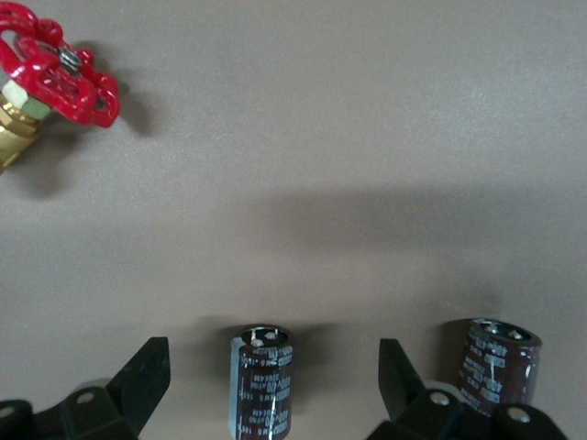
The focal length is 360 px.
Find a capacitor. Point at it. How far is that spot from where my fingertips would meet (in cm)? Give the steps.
Where the fingertips would meet: pixel (274, 358), depth ≈ 16.4 cm
Capacitor: pixel (261, 367), depth ≈ 15.3 cm
Forward = object depth - fingertip depth = 15.3 - 16.4 = -1.1 cm
Right of the fingertips ≈ -0.5 cm
Down from the fingertips ≈ 0.0 cm
Distance = √(forward² + right² + down²) = √((-1.1)² + (-0.5)² + 0.0²) = 1.2 cm
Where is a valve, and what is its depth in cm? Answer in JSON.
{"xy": [51, 75], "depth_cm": 12.3}
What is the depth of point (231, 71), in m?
0.163
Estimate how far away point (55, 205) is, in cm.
16.8
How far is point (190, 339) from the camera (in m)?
0.179
